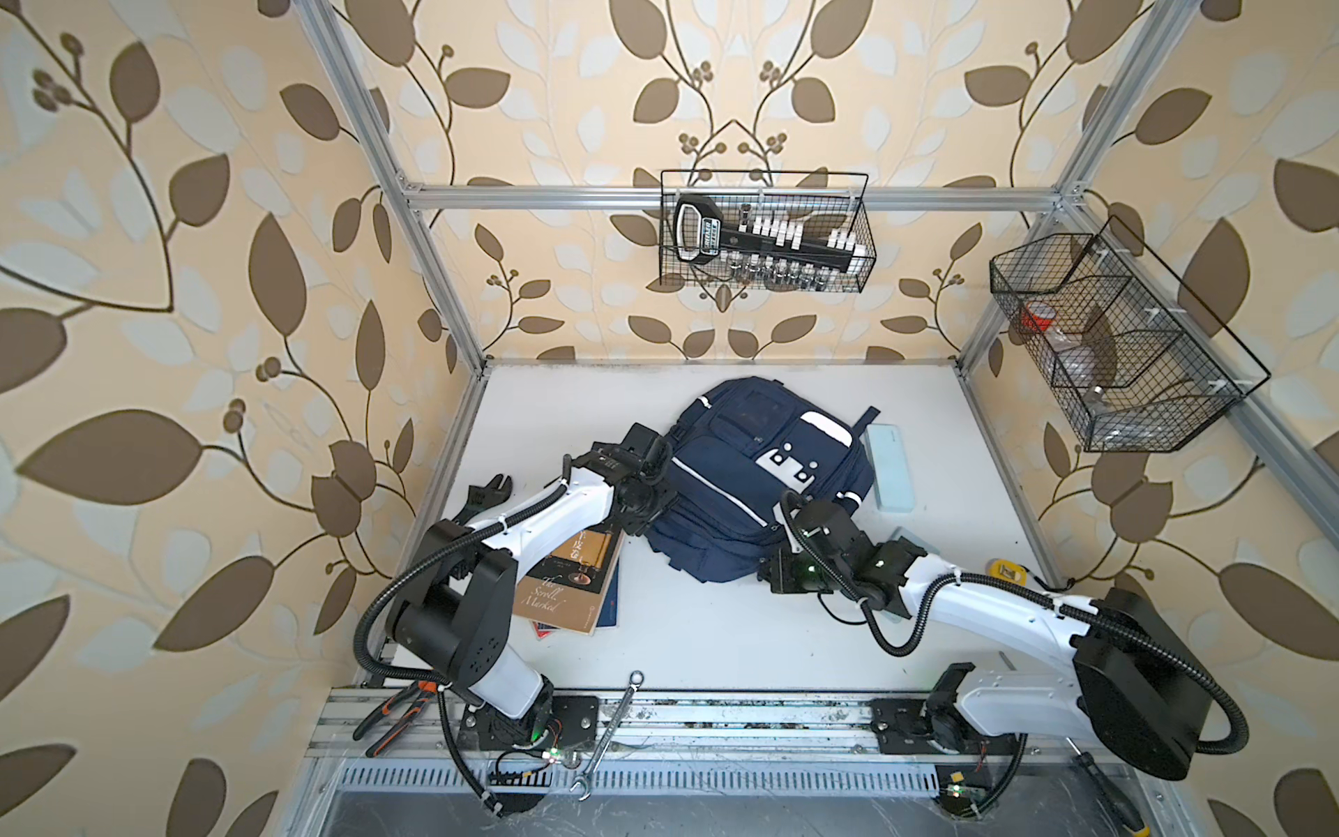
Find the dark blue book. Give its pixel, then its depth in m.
(609, 607), 0.851 m
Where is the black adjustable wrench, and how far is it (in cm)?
(496, 492), 99.9 cm
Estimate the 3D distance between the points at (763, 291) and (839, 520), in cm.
60.8
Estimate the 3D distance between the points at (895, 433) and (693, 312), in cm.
50.4
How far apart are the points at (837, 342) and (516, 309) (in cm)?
74.8
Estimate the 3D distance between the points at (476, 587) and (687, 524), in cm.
46.5
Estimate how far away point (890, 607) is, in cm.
61.4
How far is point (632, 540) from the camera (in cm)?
93.6
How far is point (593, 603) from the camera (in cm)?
84.0
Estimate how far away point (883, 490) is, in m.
0.984
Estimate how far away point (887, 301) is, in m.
1.131
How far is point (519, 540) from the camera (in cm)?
49.3
